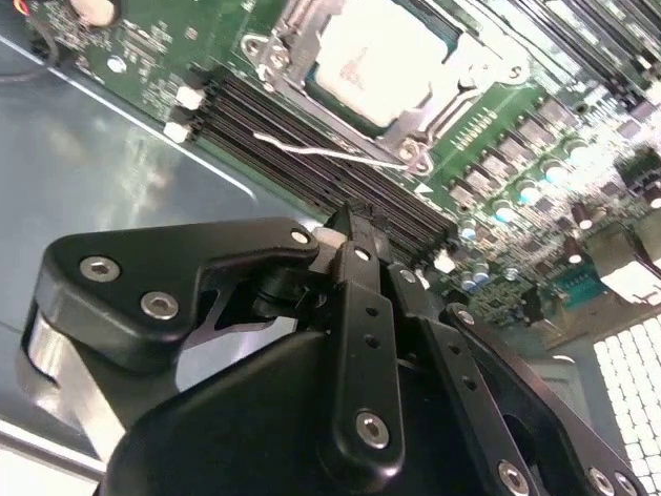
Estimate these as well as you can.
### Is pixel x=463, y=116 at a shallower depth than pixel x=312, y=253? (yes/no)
no

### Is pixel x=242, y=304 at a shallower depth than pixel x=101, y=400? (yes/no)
no

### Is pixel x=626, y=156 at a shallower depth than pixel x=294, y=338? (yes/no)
no

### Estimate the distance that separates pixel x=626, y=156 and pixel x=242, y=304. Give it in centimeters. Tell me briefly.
The distance of pixel x=626, y=156 from pixel x=242, y=304 is about 17.5 centimetres.

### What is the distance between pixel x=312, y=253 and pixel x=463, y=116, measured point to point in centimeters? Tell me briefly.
The direct distance between pixel x=312, y=253 and pixel x=463, y=116 works out to 11.2 centimetres.

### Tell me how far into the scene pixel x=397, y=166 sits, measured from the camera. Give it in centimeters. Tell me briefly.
The camera is separated from pixel x=397, y=166 by 20.0 centimetres.

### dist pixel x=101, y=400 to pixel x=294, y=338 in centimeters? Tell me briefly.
The distance separating pixel x=101, y=400 and pixel x=294, y=338 is roughly 3.5 centimetres.

